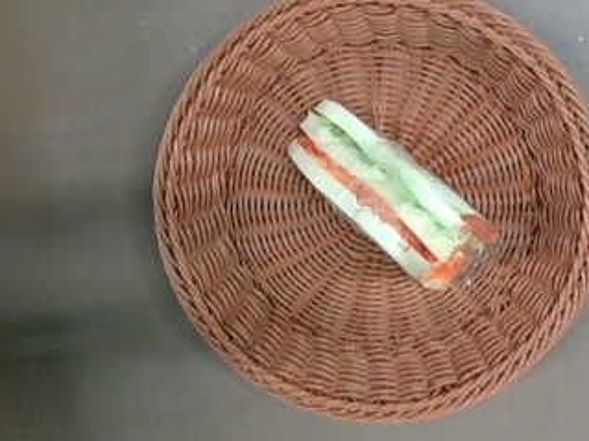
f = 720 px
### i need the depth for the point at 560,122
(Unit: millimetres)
The point at 560,122 sits about 439 millimetres away.

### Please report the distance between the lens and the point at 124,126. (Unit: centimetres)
53.4 centimetres or so.

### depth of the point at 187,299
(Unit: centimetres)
Somewhere near 50.0 centimetres.

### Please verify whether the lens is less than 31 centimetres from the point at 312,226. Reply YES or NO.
NO.

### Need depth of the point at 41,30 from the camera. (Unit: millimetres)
It's roughly 529 millimetres from the lens.

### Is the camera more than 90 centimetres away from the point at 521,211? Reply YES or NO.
NO.

